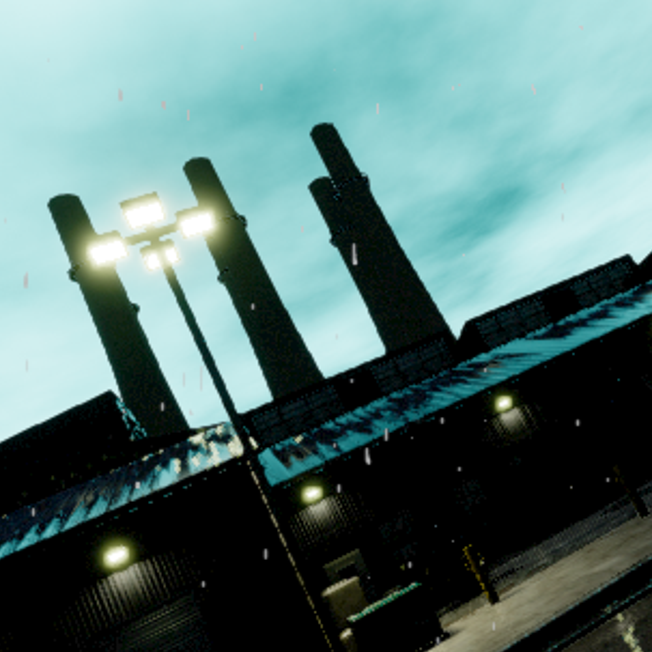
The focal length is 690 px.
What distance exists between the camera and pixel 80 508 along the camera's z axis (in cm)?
1802

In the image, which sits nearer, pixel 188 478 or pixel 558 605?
pixel 558 605

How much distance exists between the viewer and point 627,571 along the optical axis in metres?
8.58

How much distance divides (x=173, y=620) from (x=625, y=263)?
29.1 metres

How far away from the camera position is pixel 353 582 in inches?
648

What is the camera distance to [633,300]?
29.4 meters

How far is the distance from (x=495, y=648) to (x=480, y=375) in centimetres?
1850

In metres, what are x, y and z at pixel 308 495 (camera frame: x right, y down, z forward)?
(-0.50, 6.98, 28.16)

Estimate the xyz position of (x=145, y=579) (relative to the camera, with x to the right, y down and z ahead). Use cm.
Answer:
(-510, 760, 2140)

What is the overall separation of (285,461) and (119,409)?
5687mm

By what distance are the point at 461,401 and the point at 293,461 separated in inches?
247

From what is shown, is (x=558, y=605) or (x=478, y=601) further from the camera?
(x=478, y=601)

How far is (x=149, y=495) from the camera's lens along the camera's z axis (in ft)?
53.6

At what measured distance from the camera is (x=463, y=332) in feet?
117

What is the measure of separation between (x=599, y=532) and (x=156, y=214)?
40.9 feet

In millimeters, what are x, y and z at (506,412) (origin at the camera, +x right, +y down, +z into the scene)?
(8229, 3969, 29908)

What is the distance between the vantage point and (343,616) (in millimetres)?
16171

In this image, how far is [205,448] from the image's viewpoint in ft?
64.7

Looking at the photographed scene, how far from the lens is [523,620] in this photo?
935 centimetres

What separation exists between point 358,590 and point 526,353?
14.0m
